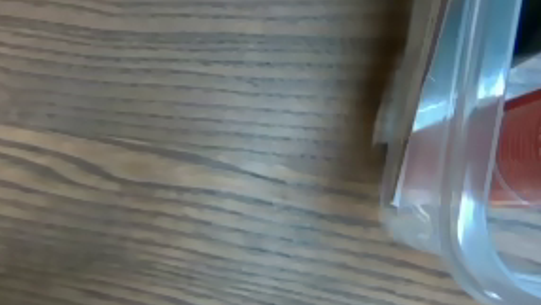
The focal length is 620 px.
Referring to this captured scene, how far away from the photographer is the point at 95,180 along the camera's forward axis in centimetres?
22.4

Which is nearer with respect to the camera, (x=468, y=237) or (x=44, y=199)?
(x=468, y=237)

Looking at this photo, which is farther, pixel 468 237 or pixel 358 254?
pixel 358 254

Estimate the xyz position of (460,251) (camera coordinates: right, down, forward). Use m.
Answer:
(0.042, 0.022, 0.139)

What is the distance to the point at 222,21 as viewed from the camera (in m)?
0.235

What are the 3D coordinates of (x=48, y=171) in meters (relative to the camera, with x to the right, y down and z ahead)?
(-0.083, 0.007, 0.222)

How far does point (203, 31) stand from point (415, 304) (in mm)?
129

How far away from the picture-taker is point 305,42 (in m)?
0.237

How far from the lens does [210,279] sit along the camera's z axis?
0.738 ft

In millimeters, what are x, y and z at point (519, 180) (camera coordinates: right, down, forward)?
(53, 7, 137)

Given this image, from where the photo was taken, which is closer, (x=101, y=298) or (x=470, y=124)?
(x=470, y=124)

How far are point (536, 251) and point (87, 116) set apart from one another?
0.577 ft

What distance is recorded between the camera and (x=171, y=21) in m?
0.233

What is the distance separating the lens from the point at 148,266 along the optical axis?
223mm

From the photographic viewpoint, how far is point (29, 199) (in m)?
0.220

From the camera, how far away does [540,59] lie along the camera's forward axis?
0.246m

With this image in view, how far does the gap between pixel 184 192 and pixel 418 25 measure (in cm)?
10.8

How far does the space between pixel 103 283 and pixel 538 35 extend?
161mm

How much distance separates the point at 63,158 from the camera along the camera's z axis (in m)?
0.223

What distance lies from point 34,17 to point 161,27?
4.7 cm

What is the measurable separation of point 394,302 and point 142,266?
0.313 feet
